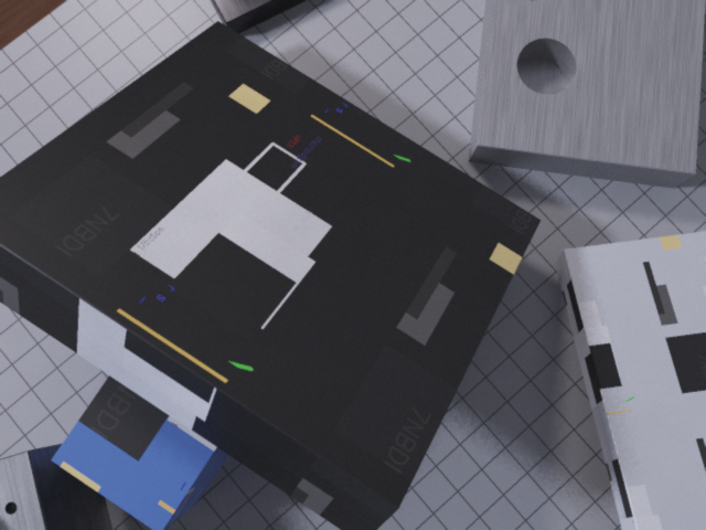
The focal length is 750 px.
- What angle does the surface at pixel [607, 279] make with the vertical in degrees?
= 77
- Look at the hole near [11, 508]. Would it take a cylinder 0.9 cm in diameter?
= No
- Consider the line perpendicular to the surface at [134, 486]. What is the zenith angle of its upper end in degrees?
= 0
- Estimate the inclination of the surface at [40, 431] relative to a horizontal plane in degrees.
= 0
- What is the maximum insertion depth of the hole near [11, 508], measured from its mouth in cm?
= 0.6
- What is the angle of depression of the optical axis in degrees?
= 81
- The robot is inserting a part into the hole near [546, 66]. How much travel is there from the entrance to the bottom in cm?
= 2.1
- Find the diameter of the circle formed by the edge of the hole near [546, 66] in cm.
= 2.8
